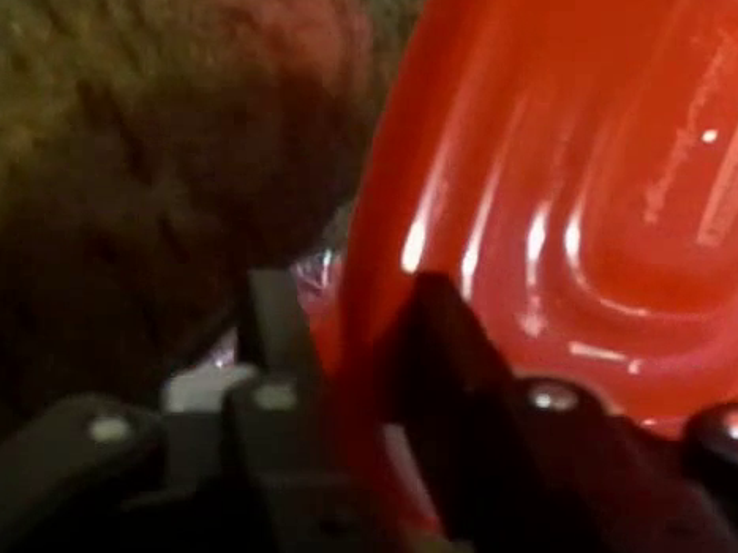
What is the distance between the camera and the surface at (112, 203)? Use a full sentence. The distance between the lens and the surface at (112, 203) is 0.336m.
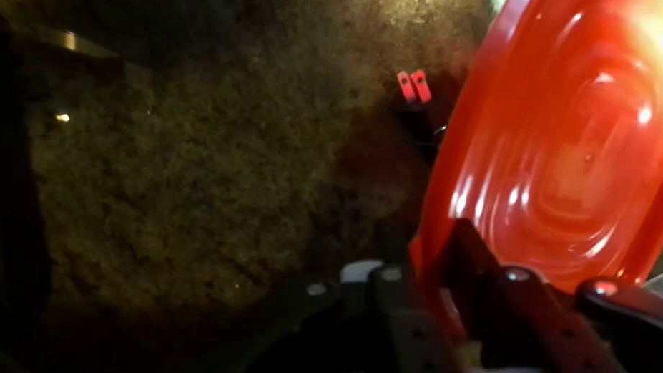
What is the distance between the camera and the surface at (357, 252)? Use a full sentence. The distance between the lens and the surface at (357, 252) is 0.296m.
